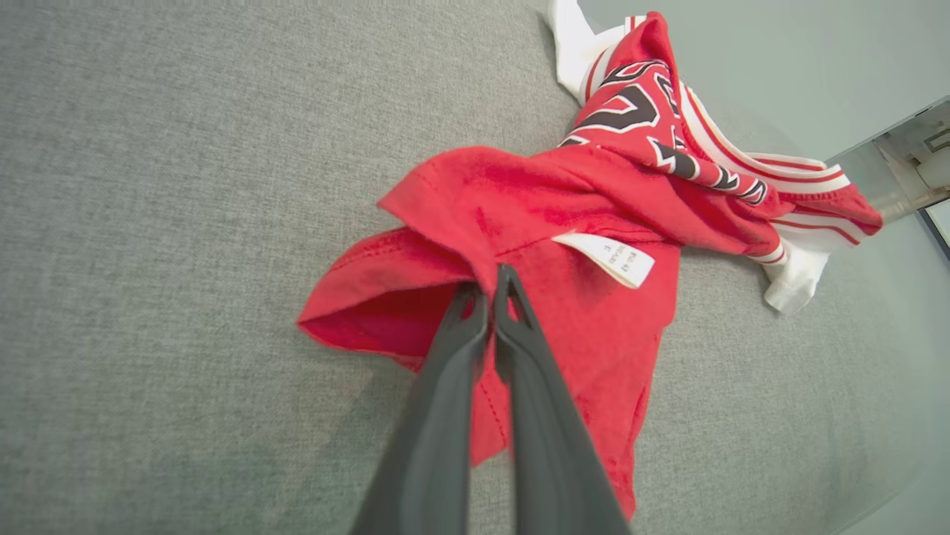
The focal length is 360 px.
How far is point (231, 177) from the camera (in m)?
0.130
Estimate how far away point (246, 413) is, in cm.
10.9
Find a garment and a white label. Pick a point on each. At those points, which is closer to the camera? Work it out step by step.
Garment: at (644, 183), depth: about 17.6 cm
White label: at (621, 258), depth: about 12.4 cm
Comparison: 12.4 < 17.6
Answer: white label
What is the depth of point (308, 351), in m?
0.122
